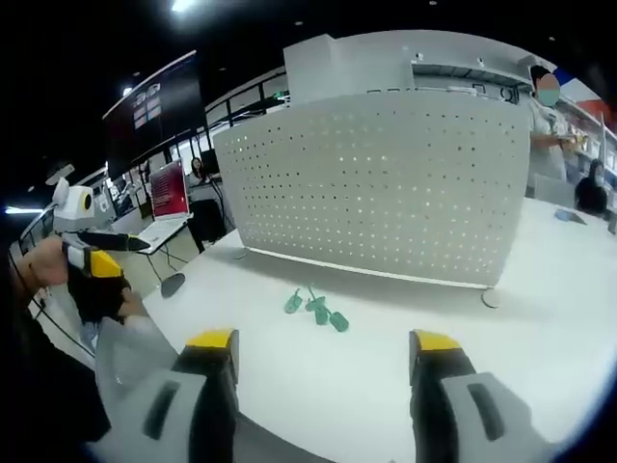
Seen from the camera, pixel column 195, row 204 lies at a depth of 96.6 in.
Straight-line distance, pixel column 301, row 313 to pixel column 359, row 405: 8.4 in.
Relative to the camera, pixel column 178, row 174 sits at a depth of 25.9 in.
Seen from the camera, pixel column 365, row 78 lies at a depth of 81.8 in.
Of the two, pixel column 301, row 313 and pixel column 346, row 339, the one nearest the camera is pixel column 346, row 339.
